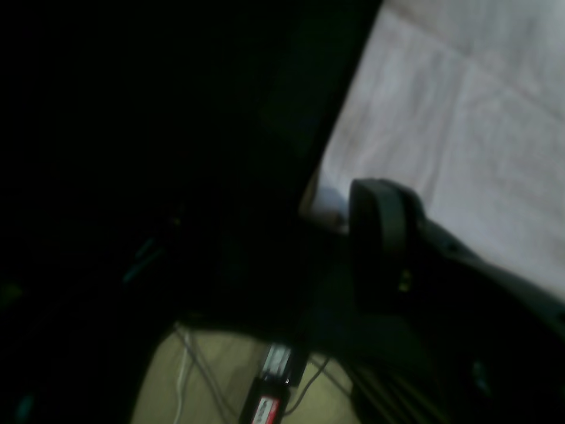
Question: Which sits further from the lens, pixel 199,393 or pixel 276,96?
Answer: pixel 199,393

Question: Any idea how far pixel 199,393 is from pixel 365,66 in cm?
Answer: 87.5 cm

Question: From where this photo was taken, how far away is pixel 310,22 in cm?
Answer: 12.2 cm

